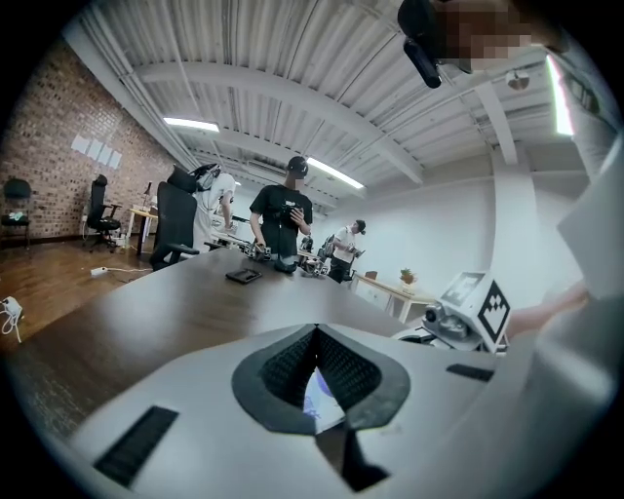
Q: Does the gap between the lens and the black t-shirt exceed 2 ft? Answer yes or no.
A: Yes.
